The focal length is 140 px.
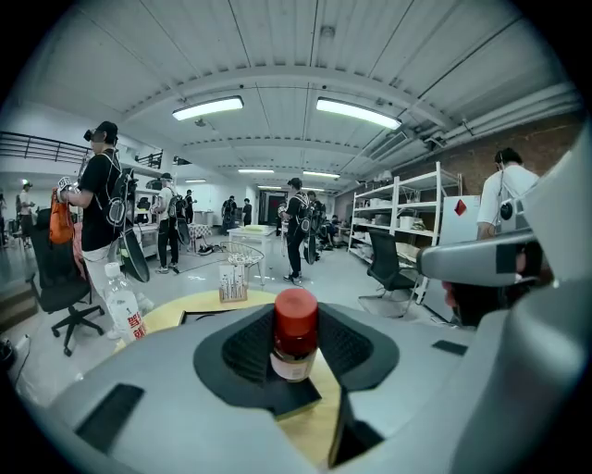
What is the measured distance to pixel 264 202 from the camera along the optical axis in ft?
16.741

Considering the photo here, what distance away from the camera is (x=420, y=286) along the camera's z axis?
1.576 metres

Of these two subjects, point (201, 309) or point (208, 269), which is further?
point (208, 269)

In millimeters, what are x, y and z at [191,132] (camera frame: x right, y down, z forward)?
(-2436, -2456, 2375)

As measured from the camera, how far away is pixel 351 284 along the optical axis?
2.270m

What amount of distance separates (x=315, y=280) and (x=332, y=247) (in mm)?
2771

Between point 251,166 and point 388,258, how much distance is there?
5.092 meters

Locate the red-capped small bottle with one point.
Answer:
(294,334)

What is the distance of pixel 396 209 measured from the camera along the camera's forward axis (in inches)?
90.12

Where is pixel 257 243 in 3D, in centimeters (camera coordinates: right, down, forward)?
(-57.1, 10.4, 205.8)

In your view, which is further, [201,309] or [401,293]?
[401,293]

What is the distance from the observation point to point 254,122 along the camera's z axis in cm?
229.1

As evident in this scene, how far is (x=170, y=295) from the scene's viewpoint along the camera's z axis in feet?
4.401

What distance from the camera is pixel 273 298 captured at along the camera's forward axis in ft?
1.725

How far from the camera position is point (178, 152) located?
291.0cm

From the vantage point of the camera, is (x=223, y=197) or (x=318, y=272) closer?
(x=318, y=272)

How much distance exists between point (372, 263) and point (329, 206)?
3770mm

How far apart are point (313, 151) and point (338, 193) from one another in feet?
6.748
